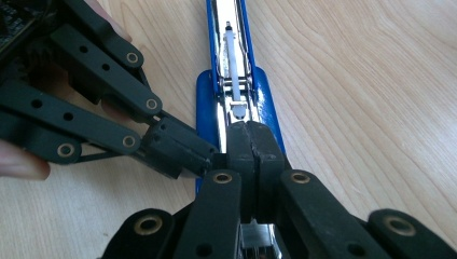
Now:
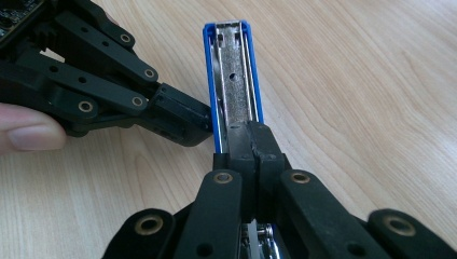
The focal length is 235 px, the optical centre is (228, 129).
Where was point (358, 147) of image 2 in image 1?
[333, 45]
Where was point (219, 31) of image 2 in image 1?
out of view
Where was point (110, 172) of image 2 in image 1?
hidden
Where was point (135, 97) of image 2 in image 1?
on the gripper
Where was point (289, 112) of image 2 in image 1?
[275, 17]
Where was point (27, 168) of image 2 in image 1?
hidden
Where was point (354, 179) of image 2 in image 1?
[327, 69]
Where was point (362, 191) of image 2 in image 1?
[333, 77]
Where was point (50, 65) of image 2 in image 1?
on the gripper
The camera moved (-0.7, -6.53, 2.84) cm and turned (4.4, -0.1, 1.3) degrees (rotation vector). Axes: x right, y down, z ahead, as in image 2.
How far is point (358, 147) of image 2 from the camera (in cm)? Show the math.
Same point in image 1: (333, 45)
Lens distortion: small
Corrected for the turn = (333, 45) rotated by (-4.4, 0.1, -1.3) degrees = (329, 63)
Parallax in y = 63 - 147 = -84 px
Pixels from centre = 63 - 129 = -66 px
Depth = (focal length * move down - pixels from centre * move ahead) / parallax = (235 * (-6.53) - (-66) * 2.84) / (-84) = (-1534.55 - (-187.44)) / (-84) = -1347.11 / (-84) = 16.0 cm
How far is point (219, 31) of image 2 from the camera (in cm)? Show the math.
Same point in image 1: out of view, so can't triangulate
Estimated depth: about 10.6 cm
